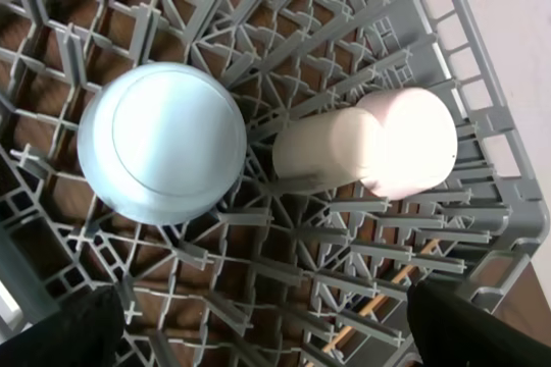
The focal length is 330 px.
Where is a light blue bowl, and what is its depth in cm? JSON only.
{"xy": [161, 143], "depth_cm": 20.4}
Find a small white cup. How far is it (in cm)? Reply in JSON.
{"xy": [324, 151], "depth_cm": 26.6}
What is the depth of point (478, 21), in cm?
44.3
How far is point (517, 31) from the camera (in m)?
0.418
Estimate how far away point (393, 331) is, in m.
0.297
